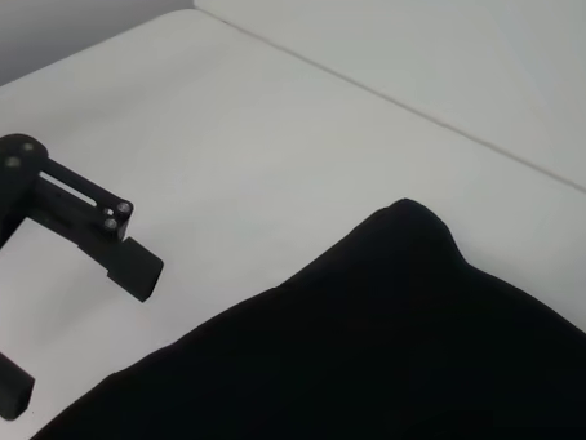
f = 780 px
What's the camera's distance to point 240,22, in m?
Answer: 0.713 meters
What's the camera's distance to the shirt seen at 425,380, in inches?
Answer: 14.0 inches
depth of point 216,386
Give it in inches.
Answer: 14.7 inches
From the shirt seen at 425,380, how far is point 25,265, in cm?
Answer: 26.6 centimeters
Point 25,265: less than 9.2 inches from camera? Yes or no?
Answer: no
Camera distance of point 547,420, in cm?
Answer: 32.8 centimeters
